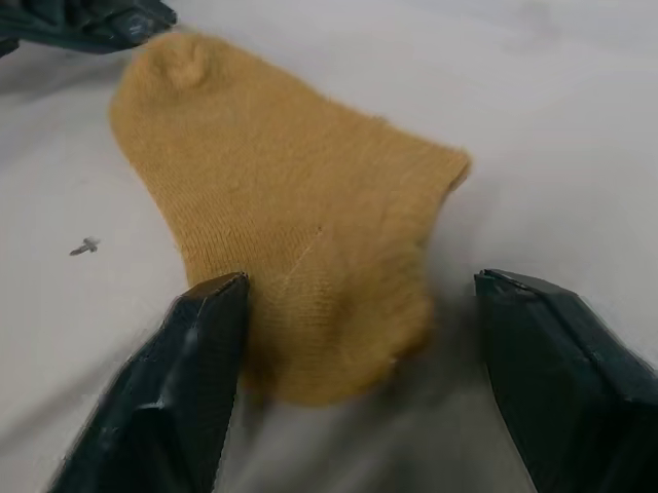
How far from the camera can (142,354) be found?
6.6 cm

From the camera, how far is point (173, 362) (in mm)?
64

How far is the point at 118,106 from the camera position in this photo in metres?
0.13

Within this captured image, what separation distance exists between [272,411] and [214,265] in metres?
0.04

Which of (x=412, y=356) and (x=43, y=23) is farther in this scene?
(x=43, y=23)

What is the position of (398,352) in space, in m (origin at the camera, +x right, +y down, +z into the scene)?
(0.017, 0.023, 0.089)

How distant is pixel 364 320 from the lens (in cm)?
9.0

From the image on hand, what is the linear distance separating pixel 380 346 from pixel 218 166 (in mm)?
73

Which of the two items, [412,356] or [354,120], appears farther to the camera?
[354,120]

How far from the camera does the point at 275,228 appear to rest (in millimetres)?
107

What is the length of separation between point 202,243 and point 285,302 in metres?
0.03

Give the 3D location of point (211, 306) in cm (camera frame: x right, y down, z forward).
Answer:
(-2.1, 1.1, 7.6)

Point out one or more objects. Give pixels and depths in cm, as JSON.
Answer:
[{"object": "sock", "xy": [293, 221], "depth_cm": 10.7}]

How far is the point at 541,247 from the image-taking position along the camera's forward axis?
107mm

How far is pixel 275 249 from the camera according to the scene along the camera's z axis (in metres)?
0.10

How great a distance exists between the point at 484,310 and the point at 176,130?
109 mm

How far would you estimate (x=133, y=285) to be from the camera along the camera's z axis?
114 millimetres

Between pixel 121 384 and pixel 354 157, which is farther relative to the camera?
pixel 354 157
